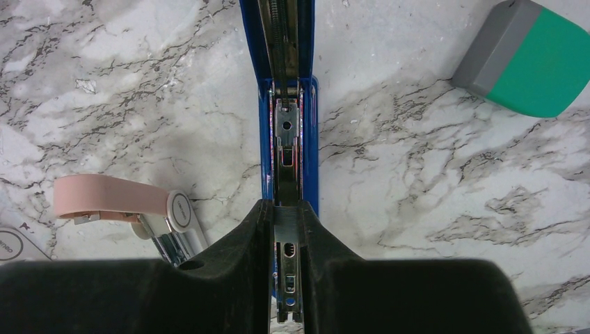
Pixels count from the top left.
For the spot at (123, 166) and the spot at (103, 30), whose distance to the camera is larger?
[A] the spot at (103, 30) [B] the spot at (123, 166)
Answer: [B]
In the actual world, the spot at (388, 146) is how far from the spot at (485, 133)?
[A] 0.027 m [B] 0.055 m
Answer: [B]
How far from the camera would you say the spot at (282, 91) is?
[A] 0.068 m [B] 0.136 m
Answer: [B]
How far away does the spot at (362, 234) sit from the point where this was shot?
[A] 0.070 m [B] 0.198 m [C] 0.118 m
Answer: [B]
